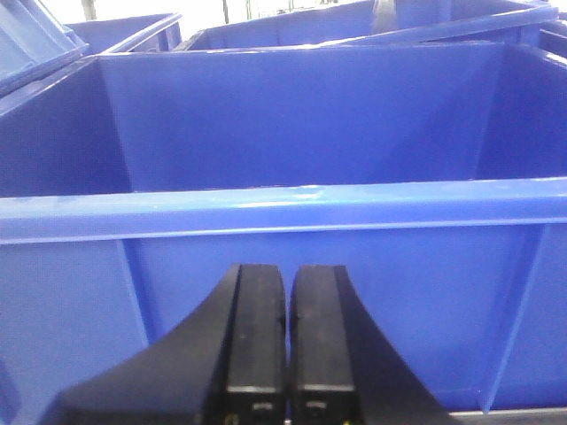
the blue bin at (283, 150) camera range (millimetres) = 527
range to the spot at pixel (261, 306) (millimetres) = 102
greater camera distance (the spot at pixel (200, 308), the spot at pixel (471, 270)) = spot at pixel (471, 270)
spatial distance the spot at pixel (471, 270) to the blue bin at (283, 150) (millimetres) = 330
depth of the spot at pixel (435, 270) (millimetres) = 222
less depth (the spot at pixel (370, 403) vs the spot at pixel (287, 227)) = spot at pixel (370, 403)
